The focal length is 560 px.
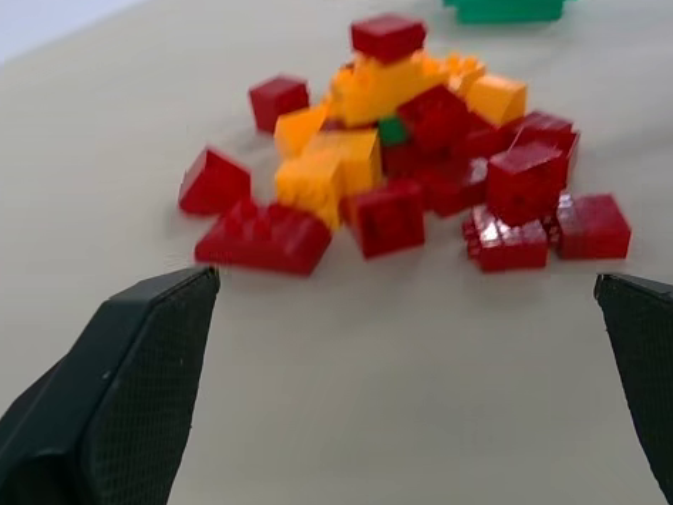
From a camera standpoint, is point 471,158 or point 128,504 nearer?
point 128,504

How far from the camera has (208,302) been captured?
0.323ft

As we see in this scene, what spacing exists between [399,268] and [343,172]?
0.057 meters

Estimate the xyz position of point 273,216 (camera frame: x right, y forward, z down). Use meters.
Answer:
(-0.029, 0.262, -0.016)

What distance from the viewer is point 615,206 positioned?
0.237 meters

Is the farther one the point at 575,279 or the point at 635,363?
the point at 575,279

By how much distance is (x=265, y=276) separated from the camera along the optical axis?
25.9cm

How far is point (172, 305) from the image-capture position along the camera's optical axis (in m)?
0.081

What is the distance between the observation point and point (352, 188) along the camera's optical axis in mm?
280

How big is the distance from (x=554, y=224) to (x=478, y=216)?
3.3 cm

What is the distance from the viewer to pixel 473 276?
0.783 feet

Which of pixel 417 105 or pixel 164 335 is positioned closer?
pixel 164 335

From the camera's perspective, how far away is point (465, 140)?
29.2 centimetres

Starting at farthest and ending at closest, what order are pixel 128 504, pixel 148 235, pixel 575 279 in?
pixel 148 235 → pixel 575 279 → pixel 128 504

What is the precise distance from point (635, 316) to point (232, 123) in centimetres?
36.2

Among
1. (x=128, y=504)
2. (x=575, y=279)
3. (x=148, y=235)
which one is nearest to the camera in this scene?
(x=128, y=504)

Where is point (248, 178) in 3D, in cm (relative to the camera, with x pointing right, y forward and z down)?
(-4.8, 31.4, -4.1)

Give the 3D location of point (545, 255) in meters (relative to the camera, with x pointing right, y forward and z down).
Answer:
(0.088, 0.231, 0.001)

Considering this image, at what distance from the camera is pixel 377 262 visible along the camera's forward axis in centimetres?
25.6

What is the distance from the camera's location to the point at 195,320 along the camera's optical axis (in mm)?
91

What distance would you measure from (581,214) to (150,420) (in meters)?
0.215

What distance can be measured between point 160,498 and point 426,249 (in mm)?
197
